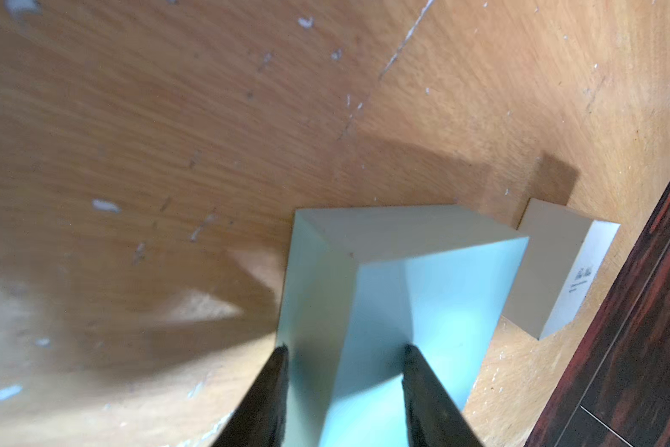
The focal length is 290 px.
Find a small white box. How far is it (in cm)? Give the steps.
Position in the image: (570, 239)
Edge pixels: (525, 330), (575, 211)
Span in the image = √((575 - 525)² + (330 - 211)²) = 129 px
Real span ≈ 8.0 cm
Depth = focal length × real span / span in the image = 290 × 8.0 / 129 = 18.0 cm
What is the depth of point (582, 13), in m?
0.155
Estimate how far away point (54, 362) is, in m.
0.070
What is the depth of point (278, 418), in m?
0.067
